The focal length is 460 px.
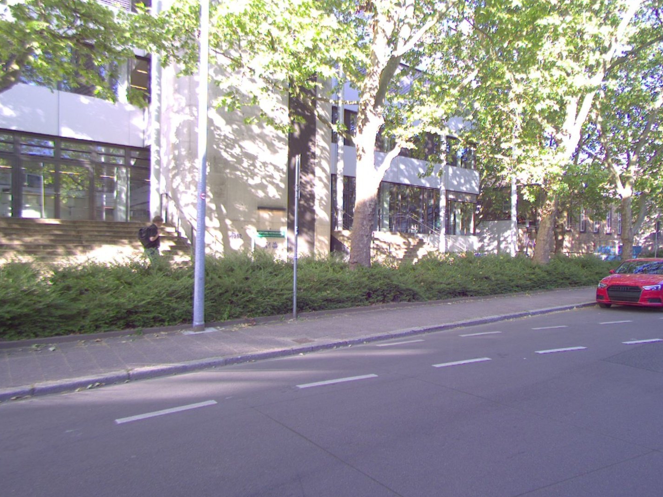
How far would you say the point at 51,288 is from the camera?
751 cm

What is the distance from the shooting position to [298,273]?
34.8 ft

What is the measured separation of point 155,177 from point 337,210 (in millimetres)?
7977

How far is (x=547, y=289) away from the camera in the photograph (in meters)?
15.5

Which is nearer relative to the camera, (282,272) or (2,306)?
(2,306)

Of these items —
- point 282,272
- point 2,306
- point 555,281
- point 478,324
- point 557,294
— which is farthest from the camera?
point 555,281

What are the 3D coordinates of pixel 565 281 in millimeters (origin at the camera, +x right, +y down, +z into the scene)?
(8596, 1180, 16427)

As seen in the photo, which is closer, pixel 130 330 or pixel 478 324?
pixel 130 330

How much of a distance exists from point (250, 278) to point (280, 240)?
8.85 m

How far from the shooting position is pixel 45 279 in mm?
8162

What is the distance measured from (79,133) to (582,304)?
62.3 ft

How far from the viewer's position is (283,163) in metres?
18.6

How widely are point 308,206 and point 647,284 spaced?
485 inches

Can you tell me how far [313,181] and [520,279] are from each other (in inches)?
360

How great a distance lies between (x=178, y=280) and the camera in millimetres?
8898

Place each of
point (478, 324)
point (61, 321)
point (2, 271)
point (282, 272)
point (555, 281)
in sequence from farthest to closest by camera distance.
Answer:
point (555, 281) → point (282, 272) → point (478, 324) → point (2, 271) → point (61, 321)

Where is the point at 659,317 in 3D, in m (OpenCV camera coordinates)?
(7.61, 1.54, 10.21)

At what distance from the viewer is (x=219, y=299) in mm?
9068

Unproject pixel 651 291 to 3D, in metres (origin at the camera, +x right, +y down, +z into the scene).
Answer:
(8.31, 1.06, 11.45)

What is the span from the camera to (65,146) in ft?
67.9

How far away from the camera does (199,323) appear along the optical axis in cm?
808

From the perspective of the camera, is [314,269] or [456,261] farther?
[456,261]

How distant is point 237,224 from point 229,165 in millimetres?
2101
